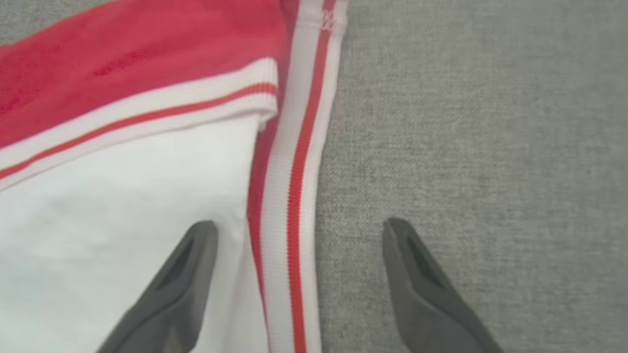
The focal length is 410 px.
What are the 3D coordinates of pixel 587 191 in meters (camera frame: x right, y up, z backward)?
(0.071, -0.004, -0.110)

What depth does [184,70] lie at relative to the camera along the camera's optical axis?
0.361 feet

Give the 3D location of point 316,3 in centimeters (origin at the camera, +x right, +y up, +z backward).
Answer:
(0.1, 5.1, -12.0)

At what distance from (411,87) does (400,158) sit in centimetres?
2.3

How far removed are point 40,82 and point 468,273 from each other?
13.4 centimetres

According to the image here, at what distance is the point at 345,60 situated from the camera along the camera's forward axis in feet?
0.423

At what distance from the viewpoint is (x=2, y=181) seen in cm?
11.3

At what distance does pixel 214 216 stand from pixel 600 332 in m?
0.097

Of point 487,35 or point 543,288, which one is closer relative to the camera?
point 543,288

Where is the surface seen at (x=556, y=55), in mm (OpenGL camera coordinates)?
(70, 35, -121)

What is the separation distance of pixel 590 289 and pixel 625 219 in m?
0.020

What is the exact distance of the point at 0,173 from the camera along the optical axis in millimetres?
114

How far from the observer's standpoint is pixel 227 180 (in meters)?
0.103

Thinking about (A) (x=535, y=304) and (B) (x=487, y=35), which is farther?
(B) (x=487, y=35)

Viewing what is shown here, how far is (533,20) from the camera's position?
0.412 feet

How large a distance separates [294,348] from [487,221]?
0.198 ft

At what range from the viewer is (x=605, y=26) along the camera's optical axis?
0.122 metres

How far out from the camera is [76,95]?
0.116 metres

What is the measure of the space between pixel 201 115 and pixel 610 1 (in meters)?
0.125

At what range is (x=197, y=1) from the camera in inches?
4.38
